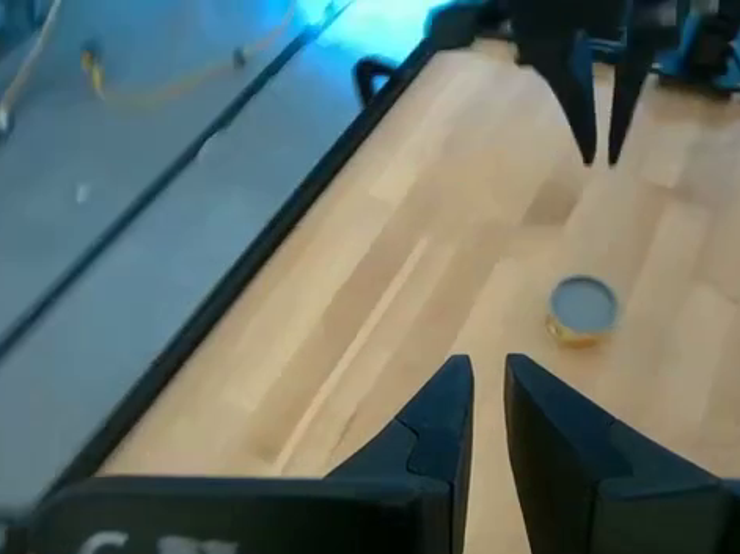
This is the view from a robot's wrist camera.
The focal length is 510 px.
The depth at the yellow can is 50.0 centimeters.
In reality, the yellow can is 6.4 centimeters wide.
